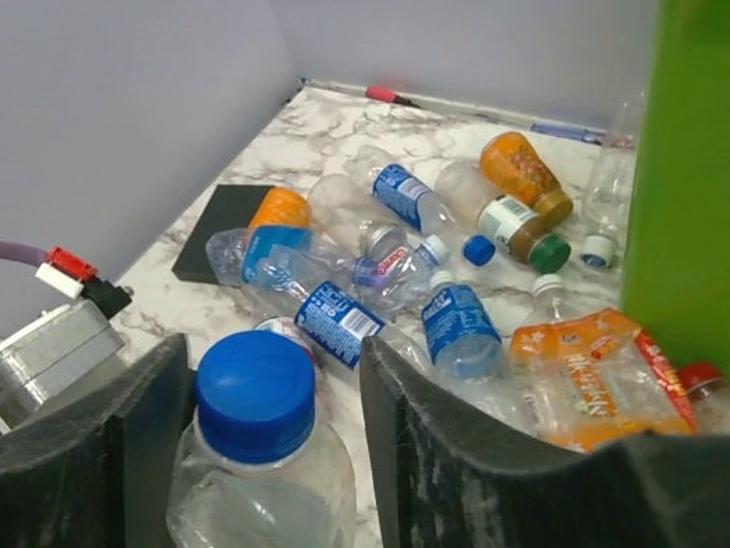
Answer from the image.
1. I'd like to know the distance between the label at (337, 323) and the bottle at (469, 194). I need it in centimeters. Format: JSON
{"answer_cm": 22.9}
2. How wide must the gripper open to fit around the bottle at (469, 194), in centimeters? Format: JSON
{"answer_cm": 4.8}
3. Determine the length of the bottle at (469, 194). I need it in centimeters. Format: JSON
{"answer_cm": 17.6}
4. Guess how far the bottle at (469, 194) is from the lens. I need it in centimeters. Format: JSON
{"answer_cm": 61.4}
